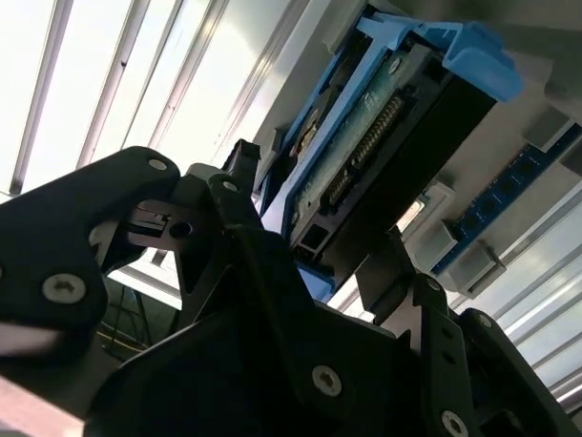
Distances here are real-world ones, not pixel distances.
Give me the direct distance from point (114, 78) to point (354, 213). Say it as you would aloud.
Twenty-one centimetres.
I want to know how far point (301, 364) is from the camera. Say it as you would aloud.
Six centimetres.
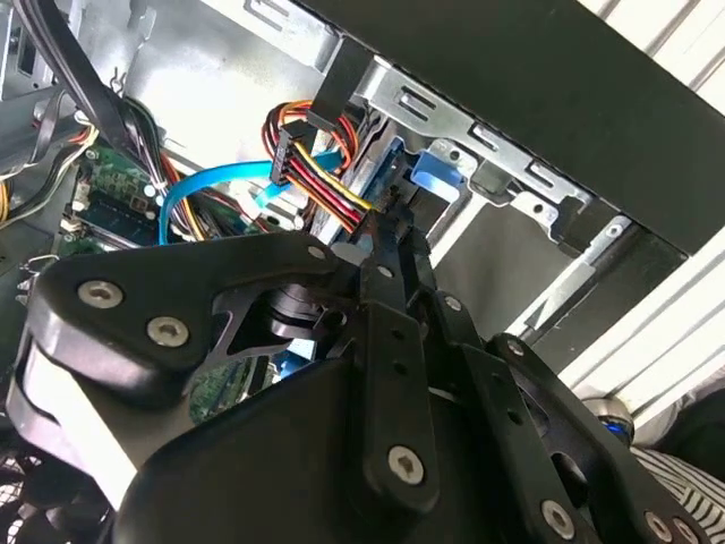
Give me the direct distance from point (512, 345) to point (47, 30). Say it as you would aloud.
Nineteen centimetres.
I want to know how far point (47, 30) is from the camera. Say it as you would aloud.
Sixteen centimetres.
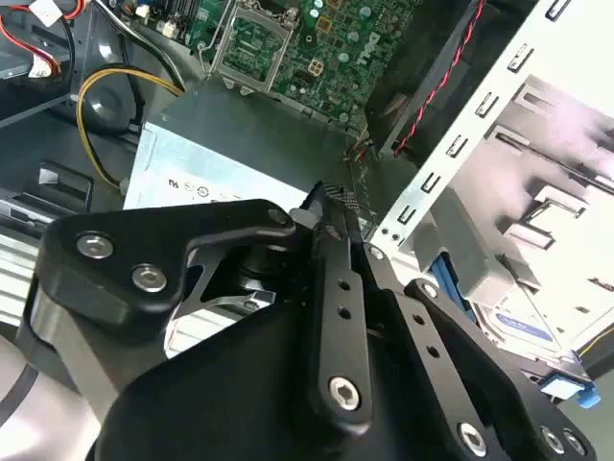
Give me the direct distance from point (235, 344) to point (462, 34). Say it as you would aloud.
Seventeen centimetres.
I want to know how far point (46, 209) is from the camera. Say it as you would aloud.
Twenty-three centimetres.
